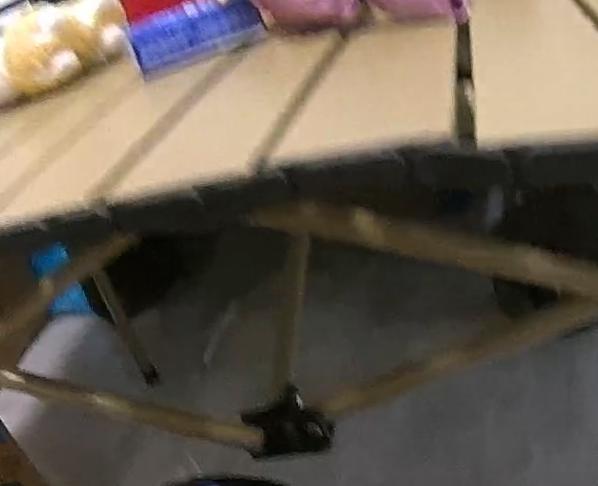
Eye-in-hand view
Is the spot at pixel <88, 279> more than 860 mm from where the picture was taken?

yes

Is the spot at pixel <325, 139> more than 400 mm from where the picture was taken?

no

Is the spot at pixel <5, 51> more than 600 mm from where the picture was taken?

no

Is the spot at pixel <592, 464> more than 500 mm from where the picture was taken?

yes

